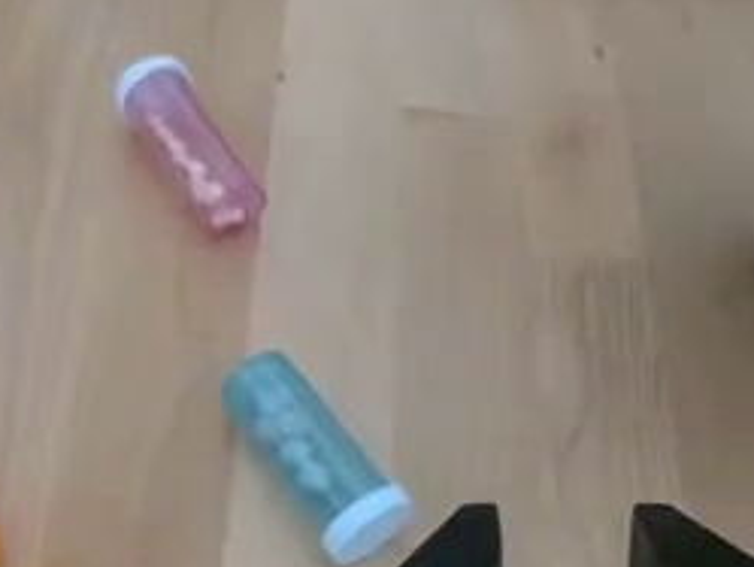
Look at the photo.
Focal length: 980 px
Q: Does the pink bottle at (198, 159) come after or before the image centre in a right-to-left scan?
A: after
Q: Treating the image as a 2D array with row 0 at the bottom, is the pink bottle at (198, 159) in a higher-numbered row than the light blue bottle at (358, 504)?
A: yes
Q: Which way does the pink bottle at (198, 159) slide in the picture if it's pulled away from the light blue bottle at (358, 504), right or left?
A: left
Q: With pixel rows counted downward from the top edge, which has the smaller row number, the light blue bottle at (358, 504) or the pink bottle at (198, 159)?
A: the pink bottle
